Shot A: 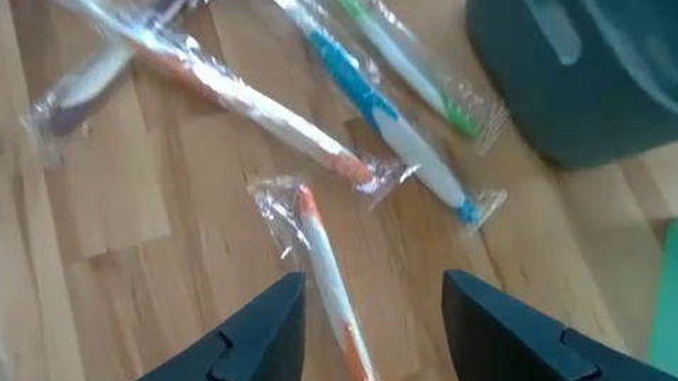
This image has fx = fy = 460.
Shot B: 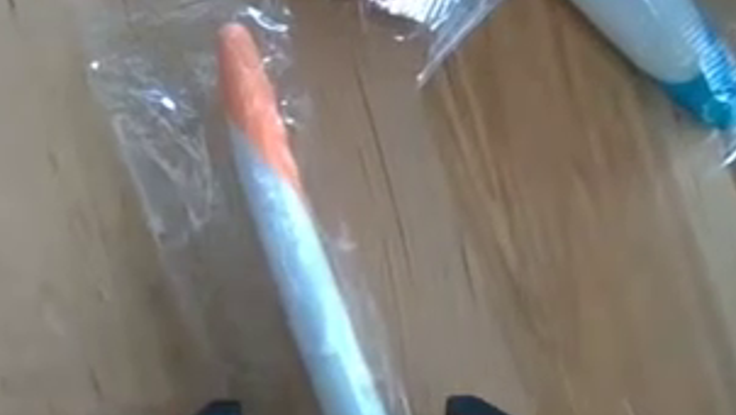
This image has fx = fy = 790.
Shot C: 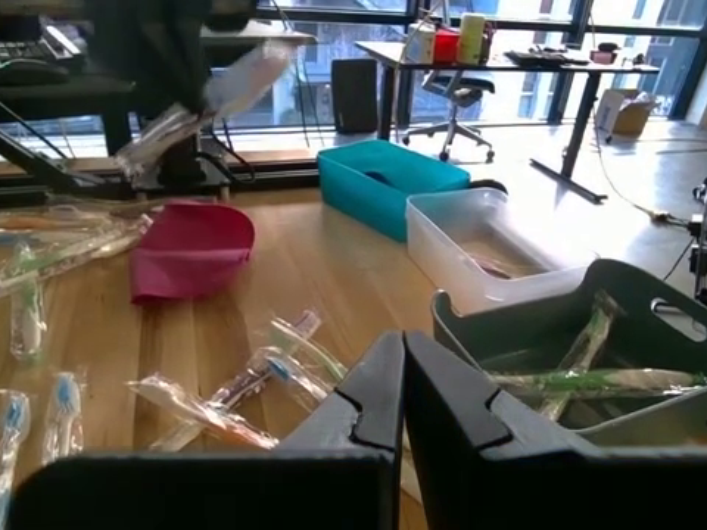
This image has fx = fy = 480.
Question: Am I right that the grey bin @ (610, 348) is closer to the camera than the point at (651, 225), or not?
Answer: yes

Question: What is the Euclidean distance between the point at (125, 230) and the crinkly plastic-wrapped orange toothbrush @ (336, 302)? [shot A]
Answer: ~3.6 in

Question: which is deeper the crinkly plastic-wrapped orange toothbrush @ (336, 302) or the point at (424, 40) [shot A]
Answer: The point at (424, 40) is farther.

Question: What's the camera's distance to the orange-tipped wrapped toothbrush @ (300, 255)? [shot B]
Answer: About 4.3 in from the camera.

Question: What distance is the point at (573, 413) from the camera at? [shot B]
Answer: It's 4.6 in away.

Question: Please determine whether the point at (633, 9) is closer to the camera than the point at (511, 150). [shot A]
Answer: no

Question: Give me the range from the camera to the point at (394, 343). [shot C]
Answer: Depth: 3.7 in.

